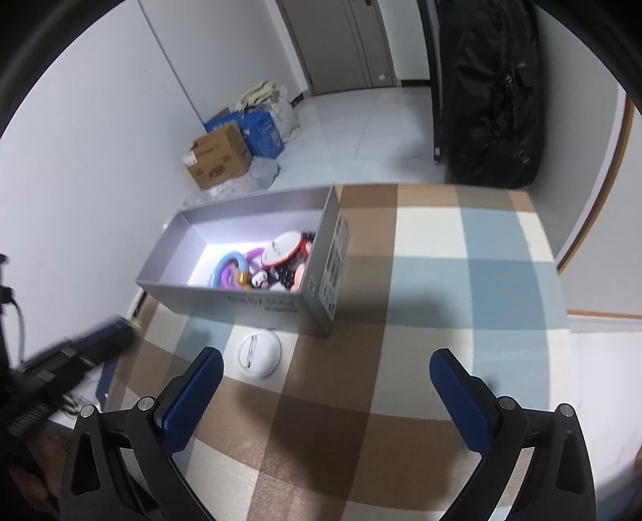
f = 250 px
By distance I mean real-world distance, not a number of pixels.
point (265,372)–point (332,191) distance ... 6 inches.
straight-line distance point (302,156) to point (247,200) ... 46 inches.
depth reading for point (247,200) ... 8 inches.
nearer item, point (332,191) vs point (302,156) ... Point (332,191).
